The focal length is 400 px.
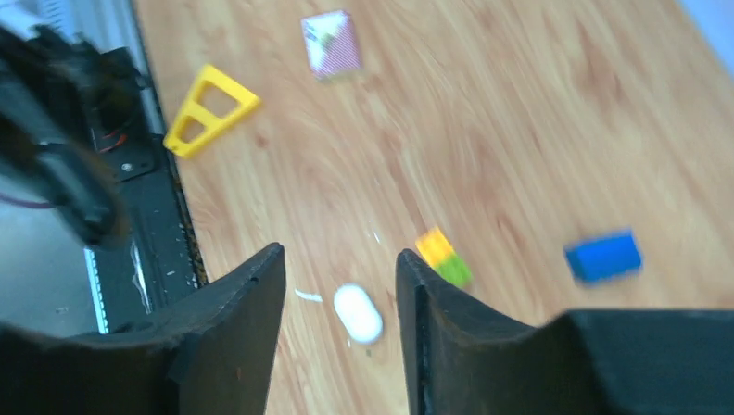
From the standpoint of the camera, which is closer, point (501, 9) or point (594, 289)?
point (594, 289)

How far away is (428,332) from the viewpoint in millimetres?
84

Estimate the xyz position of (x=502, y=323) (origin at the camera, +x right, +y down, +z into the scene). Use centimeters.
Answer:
(2.6, 2.2, 7.7)

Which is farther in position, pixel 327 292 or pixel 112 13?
pixel 112 13

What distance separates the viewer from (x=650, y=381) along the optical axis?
0.031 m

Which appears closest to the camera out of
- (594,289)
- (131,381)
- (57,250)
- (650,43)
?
(131,381)

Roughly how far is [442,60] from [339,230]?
0.872 feet

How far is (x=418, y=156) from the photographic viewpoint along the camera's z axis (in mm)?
504

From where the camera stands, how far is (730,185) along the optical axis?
479mm

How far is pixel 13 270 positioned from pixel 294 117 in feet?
1.334

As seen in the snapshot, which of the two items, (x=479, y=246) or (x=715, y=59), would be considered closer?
(x=479, y=246)

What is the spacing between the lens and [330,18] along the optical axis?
53.3cm

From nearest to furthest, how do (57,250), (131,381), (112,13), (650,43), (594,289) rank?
(131,381)
(594,289)
(57,250)
(650,43)
(112,13)

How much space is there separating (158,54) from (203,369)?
0.607 metres

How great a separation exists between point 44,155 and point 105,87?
0.905 ft

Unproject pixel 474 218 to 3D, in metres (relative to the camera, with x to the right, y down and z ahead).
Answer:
(0.129, 0.013, 0.483)

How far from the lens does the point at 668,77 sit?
1.686ft

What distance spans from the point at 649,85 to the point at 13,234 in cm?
84.2

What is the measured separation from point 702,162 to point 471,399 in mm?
584

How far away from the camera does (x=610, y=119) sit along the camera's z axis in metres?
0.504

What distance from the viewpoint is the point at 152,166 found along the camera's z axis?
50.8 cm

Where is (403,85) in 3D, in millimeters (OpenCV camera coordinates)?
(48, -161, 527)

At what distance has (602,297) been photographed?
0.456 m
